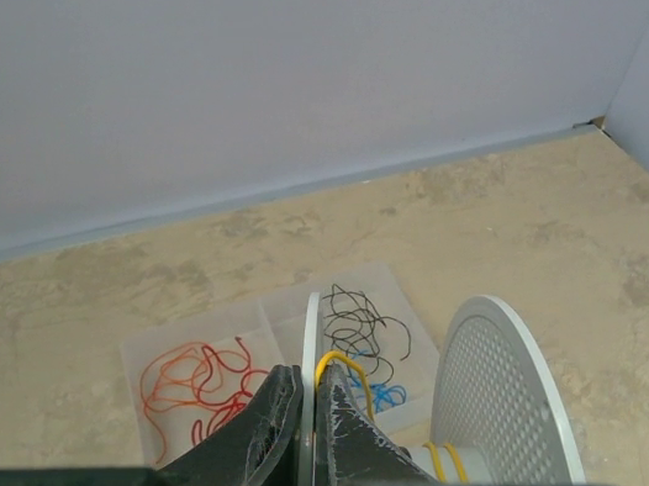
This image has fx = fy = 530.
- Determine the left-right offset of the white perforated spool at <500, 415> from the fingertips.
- Around 6cm to the right.
